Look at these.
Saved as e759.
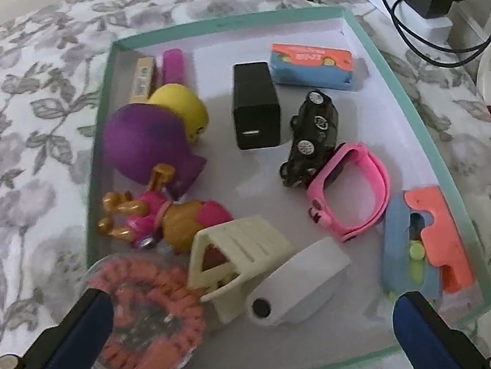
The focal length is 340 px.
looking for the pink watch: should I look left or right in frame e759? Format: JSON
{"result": "right"}

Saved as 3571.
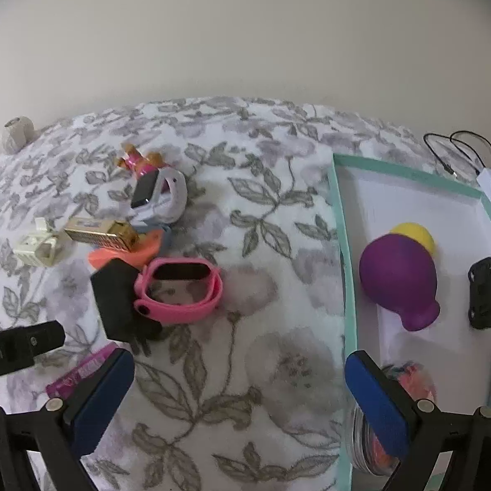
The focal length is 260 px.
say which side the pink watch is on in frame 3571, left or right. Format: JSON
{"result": "left"}

